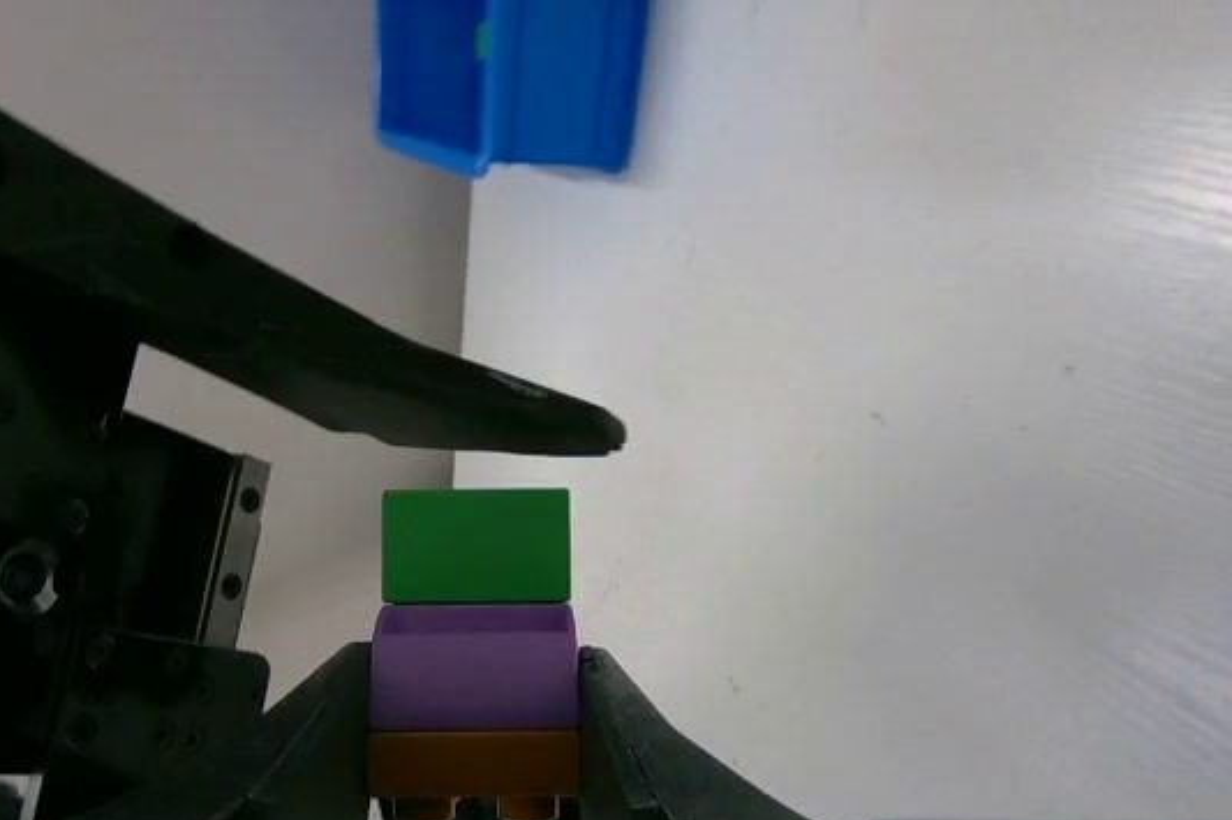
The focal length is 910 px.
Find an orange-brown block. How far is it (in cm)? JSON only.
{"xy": [472, 758], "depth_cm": 13.3}
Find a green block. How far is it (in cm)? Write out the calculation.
Location: (477, 543)
Opposite edges: (384, 548), (568, 545)
Apparent span = sqrt((568 - 384)^2 + (548 - 545)^2) = 184 px
Real span: about 3.1 cm
Depth = focal length * real span / apparent span = 910 * 3.1 / 184 = 15.3 cm
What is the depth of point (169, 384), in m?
0.706
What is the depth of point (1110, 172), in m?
0.257
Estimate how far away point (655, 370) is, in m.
0.485
